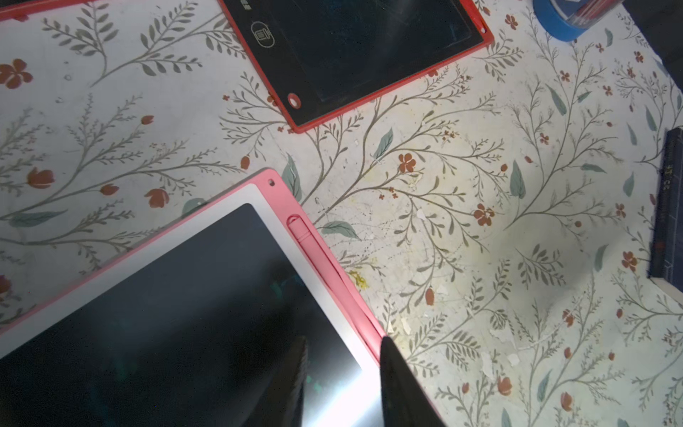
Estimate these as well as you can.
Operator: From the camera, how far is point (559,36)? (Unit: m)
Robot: Approximately 0.263 m.
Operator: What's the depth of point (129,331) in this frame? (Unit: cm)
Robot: It's 12.1 cm away.
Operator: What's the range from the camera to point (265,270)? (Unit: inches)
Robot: 5.6 in.
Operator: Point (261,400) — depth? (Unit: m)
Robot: The camera is 0.065 m from point (261,400).
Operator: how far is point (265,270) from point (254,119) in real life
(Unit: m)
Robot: Around 0.095 m.
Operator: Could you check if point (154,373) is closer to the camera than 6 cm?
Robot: nope
